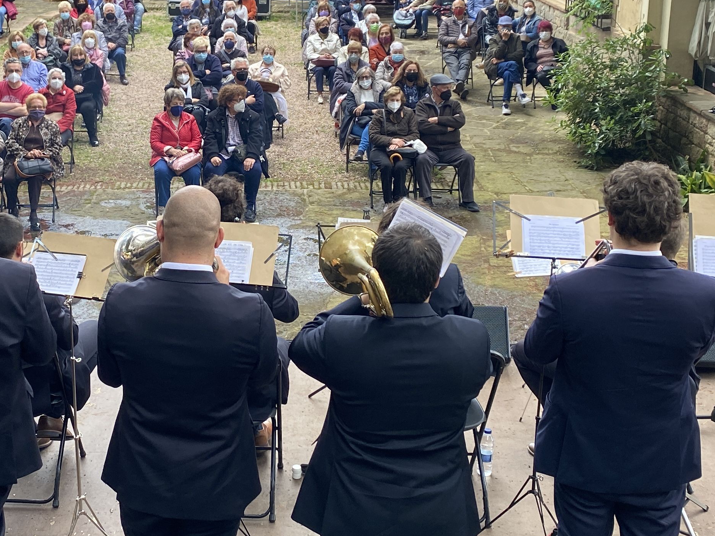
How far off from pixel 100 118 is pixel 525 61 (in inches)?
232

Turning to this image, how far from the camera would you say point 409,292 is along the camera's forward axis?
3271 mm

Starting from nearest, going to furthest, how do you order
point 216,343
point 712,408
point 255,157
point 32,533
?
point 216,343, point 32,533, point 712,408, point 255,157

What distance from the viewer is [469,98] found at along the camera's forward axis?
16.9 meters

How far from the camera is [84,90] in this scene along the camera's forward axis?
44.2 feet

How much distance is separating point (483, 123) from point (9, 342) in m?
12.2

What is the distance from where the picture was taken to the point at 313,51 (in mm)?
16693

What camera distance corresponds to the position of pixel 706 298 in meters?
3.57

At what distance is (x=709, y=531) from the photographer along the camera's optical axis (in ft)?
17.4

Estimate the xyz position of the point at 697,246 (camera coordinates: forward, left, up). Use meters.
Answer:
(5.79, -1.64, 0.11)

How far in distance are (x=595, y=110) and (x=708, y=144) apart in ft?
5.73

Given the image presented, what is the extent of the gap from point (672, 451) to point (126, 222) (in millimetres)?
7611

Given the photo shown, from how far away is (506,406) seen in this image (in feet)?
21.3

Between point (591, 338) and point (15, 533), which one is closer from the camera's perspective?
point (591, 338)

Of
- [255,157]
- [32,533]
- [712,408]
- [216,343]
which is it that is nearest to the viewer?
[216,343]

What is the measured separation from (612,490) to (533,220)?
217cm

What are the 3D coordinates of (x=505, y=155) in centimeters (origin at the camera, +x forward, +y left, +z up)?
(1349, -170, 131)

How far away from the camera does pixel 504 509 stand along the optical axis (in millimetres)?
5315

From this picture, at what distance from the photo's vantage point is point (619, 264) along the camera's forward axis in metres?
3.58

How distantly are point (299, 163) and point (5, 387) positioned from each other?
9.51 metres

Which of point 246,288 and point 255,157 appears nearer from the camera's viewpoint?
point 246,288

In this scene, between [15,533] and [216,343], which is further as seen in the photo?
[15,533]

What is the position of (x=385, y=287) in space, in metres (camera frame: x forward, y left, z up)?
(3.27, -0.07, -0.05)
